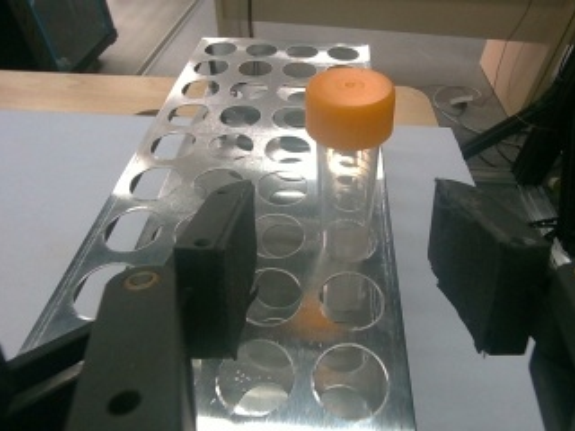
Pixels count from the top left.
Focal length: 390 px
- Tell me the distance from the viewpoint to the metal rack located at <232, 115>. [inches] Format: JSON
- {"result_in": 7.4}
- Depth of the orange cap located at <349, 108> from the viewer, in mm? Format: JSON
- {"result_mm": 84}
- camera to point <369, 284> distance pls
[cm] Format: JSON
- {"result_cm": 11.7}
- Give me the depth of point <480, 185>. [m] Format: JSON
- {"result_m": 1.274}
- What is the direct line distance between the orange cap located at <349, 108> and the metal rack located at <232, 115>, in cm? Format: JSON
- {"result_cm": 11.4}
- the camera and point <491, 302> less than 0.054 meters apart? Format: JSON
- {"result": false}
